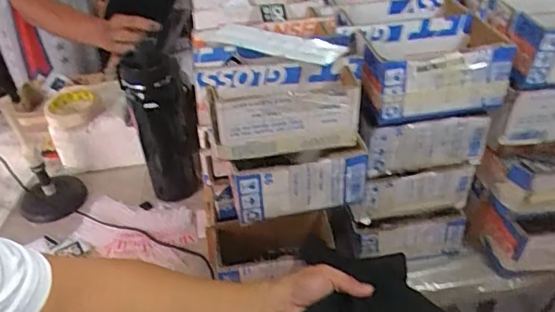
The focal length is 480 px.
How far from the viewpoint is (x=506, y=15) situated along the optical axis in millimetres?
602

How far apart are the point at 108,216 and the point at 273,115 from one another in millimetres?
454

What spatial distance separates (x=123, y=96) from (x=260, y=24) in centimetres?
39.2

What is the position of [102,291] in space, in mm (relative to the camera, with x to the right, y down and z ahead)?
(-150, 116, 413)

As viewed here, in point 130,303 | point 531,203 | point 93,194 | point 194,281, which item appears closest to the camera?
point 130,303

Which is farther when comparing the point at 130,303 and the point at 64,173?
the point at 64,173

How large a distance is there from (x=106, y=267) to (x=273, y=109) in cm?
21.4

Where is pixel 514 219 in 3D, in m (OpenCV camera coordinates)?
(0.319, 0.085, 0.648)

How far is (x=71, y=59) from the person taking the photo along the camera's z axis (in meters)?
1.48

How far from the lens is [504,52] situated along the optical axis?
1.720 feet

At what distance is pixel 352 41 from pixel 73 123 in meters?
0.51

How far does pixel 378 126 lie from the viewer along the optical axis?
0.57 meters

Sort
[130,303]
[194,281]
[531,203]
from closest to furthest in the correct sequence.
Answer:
[130,303] → [194,281] → [531,203]

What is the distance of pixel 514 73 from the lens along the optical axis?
55.4 centimetres

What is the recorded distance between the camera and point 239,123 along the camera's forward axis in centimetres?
49.3

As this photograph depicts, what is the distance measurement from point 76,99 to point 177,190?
10.21 inches

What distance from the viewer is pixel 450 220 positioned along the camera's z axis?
2.179 feet

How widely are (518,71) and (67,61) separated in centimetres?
132.1

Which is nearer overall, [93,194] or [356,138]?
[356,138]

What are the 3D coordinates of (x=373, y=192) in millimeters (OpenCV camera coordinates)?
(125, 48, 631)

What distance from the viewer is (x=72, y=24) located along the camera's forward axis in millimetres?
898

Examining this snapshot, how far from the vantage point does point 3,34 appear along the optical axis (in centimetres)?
136.4

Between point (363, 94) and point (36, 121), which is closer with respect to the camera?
point (363, 94)
